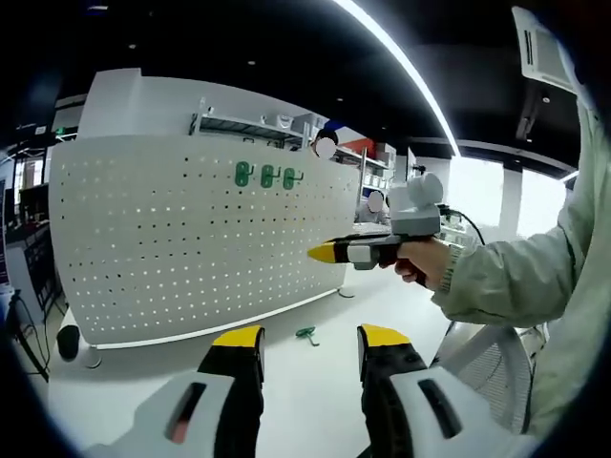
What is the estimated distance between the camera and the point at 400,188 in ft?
0.728

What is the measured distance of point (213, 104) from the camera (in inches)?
85.88

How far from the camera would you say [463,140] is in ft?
11.699

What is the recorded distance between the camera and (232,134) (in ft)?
8.162

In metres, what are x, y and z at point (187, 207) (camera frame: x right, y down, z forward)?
(-0.192, -0.041, 0.278)

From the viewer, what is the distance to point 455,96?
2035mm

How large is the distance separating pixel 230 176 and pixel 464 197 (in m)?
5.997

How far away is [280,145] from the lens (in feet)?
10.238

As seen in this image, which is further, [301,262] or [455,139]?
[455,139]

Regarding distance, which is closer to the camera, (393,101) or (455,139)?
(393,101)

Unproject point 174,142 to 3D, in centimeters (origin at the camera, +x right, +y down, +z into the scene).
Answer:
(-20.5, -13.8, 23.5)

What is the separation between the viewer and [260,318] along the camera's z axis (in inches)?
16.80

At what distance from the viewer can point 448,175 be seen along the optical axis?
15.004 feet

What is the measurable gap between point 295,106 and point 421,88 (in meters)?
2.178

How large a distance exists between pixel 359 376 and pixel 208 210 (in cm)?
38.6

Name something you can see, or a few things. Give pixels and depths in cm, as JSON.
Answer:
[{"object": "white table", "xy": [305, 382], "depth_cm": 26.7}]

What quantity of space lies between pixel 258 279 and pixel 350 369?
0.847 ft

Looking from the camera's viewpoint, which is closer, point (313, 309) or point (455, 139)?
point (313, 309)
